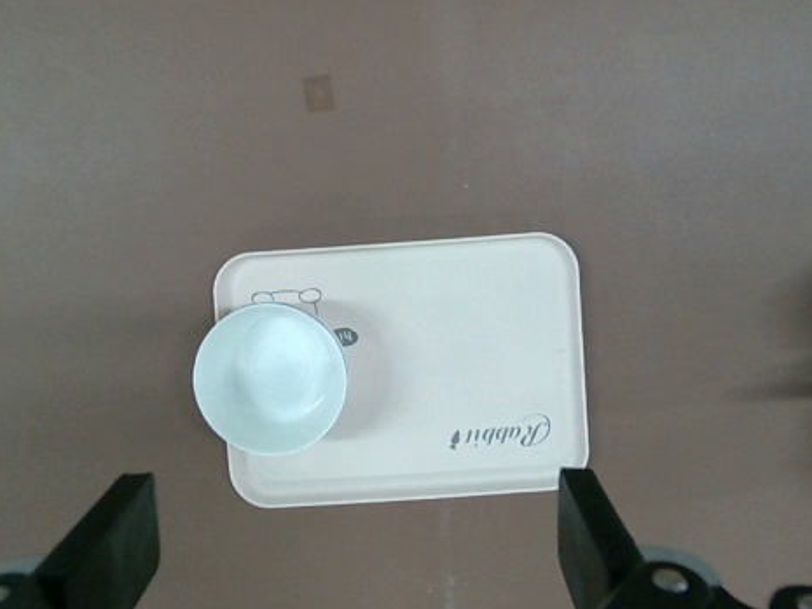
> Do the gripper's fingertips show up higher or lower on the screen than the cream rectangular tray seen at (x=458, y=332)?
Lower
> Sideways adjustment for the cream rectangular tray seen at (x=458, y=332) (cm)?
Right: 5.6 centimeters
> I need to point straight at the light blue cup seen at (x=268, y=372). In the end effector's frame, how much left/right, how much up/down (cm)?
Left: 10.3 centimeters, down: 9.4 centimeters
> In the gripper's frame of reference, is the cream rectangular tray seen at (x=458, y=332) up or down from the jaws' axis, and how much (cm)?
Down: 6.3 centimeters
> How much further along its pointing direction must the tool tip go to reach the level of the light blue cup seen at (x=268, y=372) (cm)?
39.3 centimeters
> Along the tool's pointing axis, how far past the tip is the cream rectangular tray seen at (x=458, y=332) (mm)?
406 millimeters
